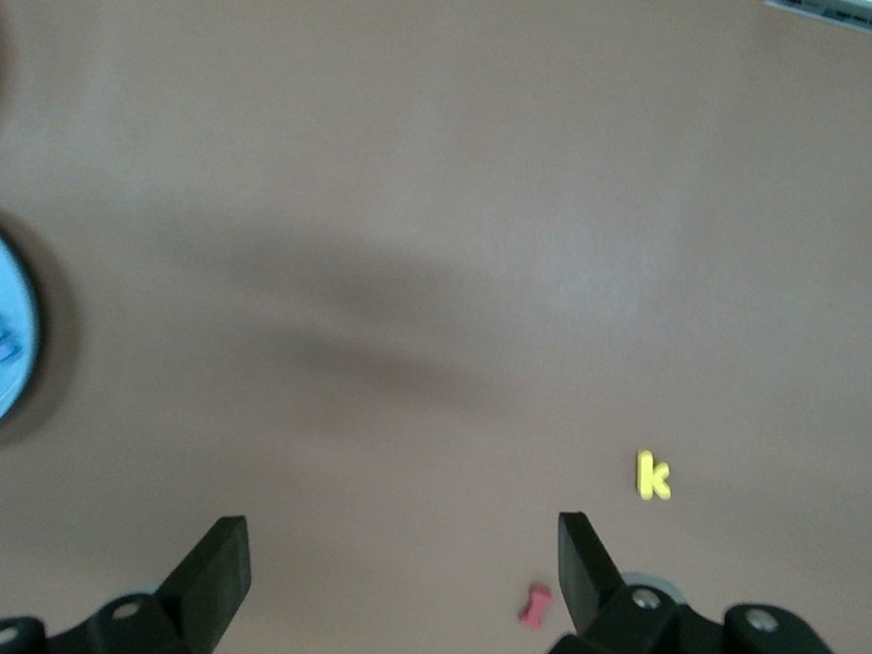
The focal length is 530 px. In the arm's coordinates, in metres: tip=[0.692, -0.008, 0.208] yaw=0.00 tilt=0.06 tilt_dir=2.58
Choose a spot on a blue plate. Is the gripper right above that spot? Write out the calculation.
Blue plate: at (19, 319)
Spot straight below the gripper: (437, 388)
Gap right in the image ≈ -0.298 m
Gap up in the image ≈ 0.053 m
Image right, in the arm's axes = (cos(yaw), sin(yaw)) = (cos(0.00), sin(0.00)) = (1.000, 0.000)
Image up, in the arm's axes = (-sin(yaw), cos(yaw)) = (0.000, 1.000)
Move = gap right × image right + gap up × image up = -0.298 × (1.000, 0.000) + 0.053 × (0.000, 1.000) = (-0.298, 0.053) m
New position = tip + move = (0.692, -0.008) + (-0.298, 0.053) = (0.394, 0.045) m
Length of the move = √((-0.298)² + 0.053²) = 0.303 m
Lined up (within 0.02 m)? 0.303 ≥ 0.02, so no
